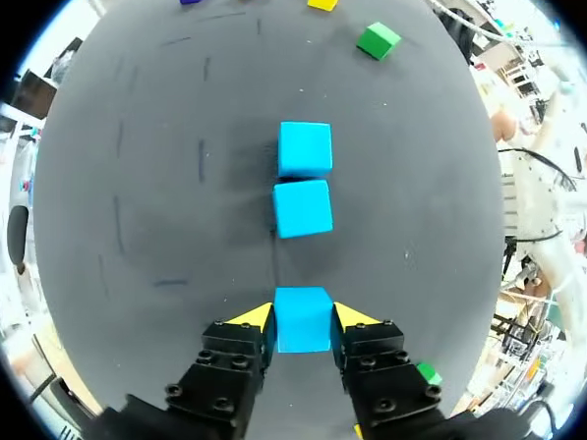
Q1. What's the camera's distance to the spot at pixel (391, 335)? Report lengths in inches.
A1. 2.5

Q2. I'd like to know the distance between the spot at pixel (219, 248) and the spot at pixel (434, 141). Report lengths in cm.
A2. 21.8

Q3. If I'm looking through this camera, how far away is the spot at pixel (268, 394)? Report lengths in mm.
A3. 144

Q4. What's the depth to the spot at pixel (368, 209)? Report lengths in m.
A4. 0.153

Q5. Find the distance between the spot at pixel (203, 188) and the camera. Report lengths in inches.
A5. 5.4

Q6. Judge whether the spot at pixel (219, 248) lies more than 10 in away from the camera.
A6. no

